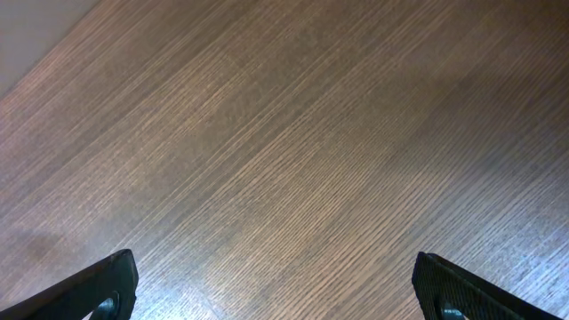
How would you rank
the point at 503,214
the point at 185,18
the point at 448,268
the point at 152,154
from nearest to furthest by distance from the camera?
the point at 448,268 < the point at 503,214 < the point at 152,154 < the point at 185,18

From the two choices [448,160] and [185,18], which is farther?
[185,18]

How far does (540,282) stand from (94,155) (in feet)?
1.317

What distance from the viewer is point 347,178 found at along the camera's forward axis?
0.824 ft

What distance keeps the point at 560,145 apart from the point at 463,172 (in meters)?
0.081

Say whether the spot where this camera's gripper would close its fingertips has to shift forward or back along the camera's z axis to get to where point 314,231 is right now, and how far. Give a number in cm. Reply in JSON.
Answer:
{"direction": "forward", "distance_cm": 15.2}

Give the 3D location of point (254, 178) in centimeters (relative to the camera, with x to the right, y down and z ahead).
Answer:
(-2.4, 1.7, 26.0)

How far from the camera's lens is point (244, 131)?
0.881 feet

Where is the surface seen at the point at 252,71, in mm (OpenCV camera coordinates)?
(-28, -84, 277)

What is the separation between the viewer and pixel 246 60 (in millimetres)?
280

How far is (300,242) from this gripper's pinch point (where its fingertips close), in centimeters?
15.7

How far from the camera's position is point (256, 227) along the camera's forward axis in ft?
0.830

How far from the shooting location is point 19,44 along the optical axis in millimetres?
310

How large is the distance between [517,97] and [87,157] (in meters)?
0.400

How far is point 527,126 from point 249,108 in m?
0.241

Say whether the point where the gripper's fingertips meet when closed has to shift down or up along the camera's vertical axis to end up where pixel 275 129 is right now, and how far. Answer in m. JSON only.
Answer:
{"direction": "up", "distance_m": 0.062}

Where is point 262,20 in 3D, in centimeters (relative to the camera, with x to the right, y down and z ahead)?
(-1.9, -13.8, 28.5)

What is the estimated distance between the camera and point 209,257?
0.831 feet

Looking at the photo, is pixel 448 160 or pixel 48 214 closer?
pixel 448 160

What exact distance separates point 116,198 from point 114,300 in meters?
0.219

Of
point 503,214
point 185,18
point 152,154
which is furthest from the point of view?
point 185,18

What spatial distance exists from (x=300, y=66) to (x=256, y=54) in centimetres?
4.5

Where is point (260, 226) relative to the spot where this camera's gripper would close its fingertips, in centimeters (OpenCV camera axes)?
(-1.9, 2.4, 15.8)

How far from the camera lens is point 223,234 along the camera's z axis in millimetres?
255

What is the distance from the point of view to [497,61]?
0.253 m

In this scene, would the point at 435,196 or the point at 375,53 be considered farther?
the point at 375,53

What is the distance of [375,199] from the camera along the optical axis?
24.6 cm
